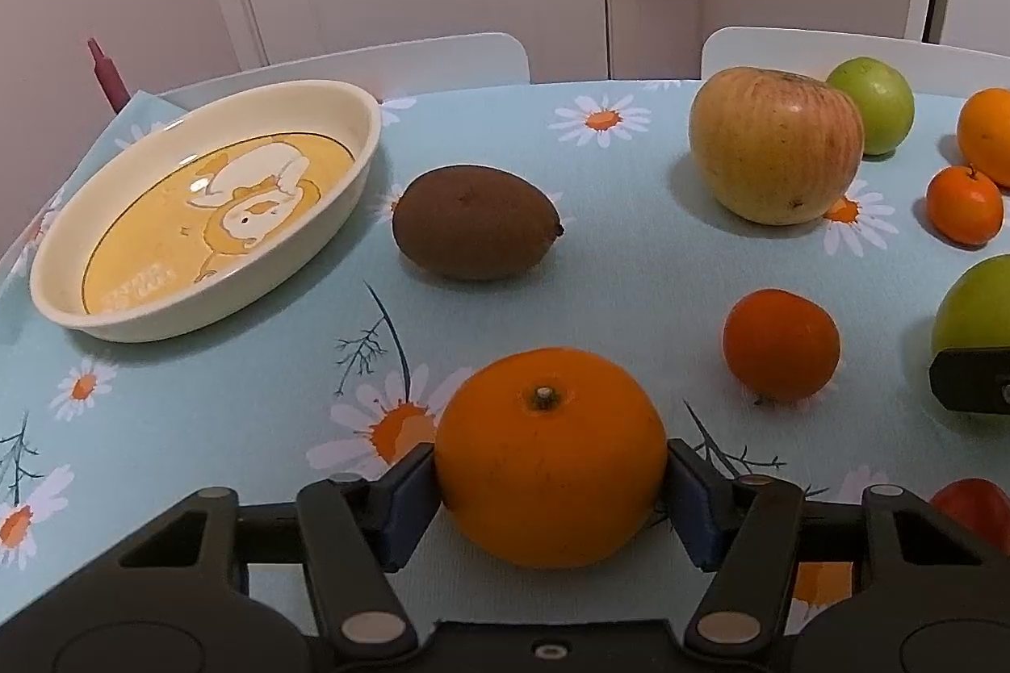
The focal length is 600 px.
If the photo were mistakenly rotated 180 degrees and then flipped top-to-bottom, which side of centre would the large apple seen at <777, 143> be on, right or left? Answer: left
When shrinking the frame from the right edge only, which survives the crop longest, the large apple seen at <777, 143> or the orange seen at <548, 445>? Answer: the orange
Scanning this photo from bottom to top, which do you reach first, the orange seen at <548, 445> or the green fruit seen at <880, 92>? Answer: the orange
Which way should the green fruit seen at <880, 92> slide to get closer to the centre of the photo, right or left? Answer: left
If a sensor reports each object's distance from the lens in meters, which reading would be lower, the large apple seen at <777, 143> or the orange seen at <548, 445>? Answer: the orange
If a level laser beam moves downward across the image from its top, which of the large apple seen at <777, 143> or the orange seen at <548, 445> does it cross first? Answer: the large apple
